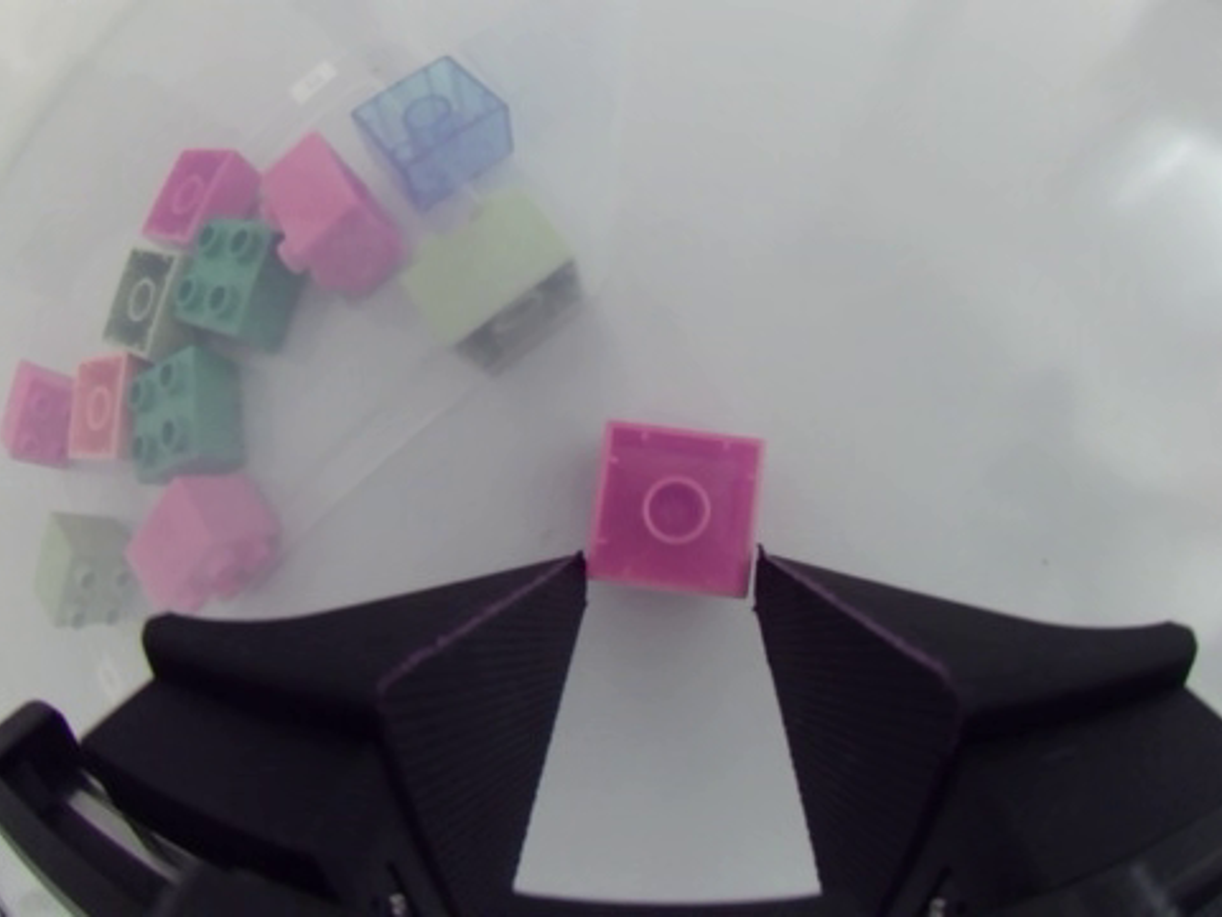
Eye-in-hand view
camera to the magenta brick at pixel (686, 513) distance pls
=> Its depth is about 11.1 cm.
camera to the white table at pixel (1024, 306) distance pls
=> Its depth is about 14.0 cm.
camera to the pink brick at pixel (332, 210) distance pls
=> Its depth is about 11.2 cm.
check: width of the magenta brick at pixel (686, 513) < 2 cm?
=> no
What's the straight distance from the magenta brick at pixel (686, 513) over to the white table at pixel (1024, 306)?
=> Roughly 11.3 cm in a straight line.
